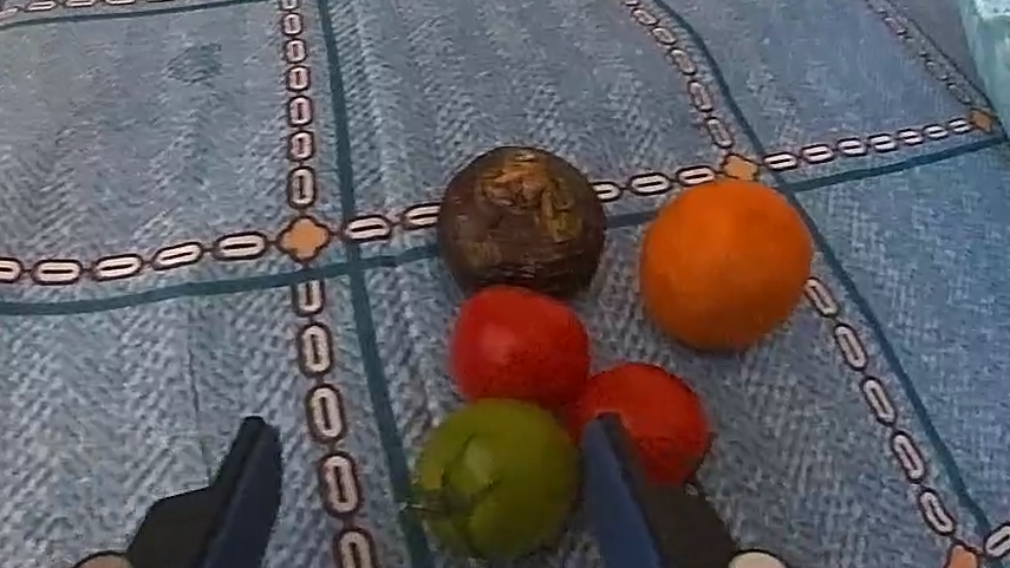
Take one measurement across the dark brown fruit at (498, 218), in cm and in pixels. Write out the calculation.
True span ~ 3.7 cm
Endpoints: (440, 215), (605, 225)
Apparent span = sqrt((605 - 440)**2 + (225 - 215)**2) = 165 px
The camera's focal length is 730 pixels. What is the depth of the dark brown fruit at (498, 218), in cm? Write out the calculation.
Distance = focal length * true span / apparent span = 730 * 3.7 / 165 = 16.4 cm
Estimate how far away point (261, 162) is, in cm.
19.0
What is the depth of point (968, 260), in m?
0.177
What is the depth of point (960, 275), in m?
0.173
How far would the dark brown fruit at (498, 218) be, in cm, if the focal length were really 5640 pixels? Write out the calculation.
Distance = focal length * true span / apparent span = 5640 * 3.7 / 165 = 126.5 cm
